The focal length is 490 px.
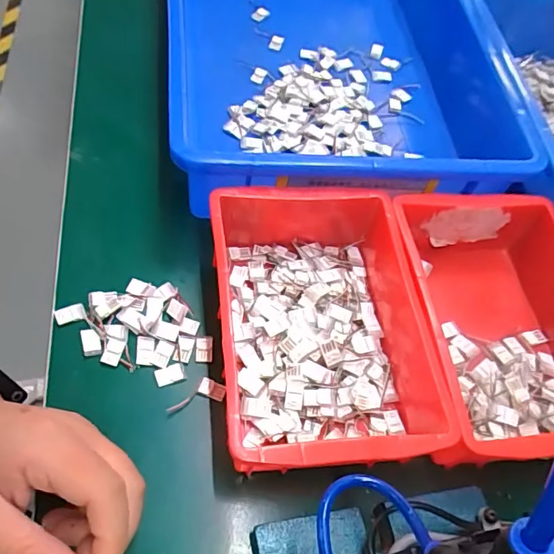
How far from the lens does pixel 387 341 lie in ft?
1.17

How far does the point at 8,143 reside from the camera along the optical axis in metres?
1.86

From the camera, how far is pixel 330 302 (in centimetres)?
36.5

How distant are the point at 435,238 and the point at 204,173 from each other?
0.610 feet

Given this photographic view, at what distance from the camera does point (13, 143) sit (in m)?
1.86

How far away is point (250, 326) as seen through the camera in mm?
345

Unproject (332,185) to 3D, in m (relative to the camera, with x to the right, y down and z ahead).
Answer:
(0.040, -0.064, 0.371)

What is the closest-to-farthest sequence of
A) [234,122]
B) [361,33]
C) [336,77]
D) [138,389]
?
[138,389] < [234,122] < [336,77] < [361,33]

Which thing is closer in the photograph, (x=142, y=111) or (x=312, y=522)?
(x=312, y=522)

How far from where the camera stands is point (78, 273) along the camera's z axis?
14.00 inches

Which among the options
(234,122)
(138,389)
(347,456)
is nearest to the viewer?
(347,456)

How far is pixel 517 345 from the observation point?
1.218ft

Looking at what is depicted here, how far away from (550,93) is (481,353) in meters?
0.29

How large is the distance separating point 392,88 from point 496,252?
0.20 meters

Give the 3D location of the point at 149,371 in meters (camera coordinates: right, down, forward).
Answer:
(-0.087, 0.065, 0.324)

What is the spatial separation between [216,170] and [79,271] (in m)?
0.12

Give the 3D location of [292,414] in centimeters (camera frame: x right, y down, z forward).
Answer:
(1.0, 9.0, 31.2)

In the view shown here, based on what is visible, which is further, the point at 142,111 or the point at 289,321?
the point at 142,111

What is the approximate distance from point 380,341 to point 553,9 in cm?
39.5

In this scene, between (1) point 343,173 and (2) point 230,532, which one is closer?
(2) point 230,532

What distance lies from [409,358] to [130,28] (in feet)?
1.32

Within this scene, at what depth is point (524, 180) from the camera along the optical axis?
390 mm

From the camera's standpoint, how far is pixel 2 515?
210mm
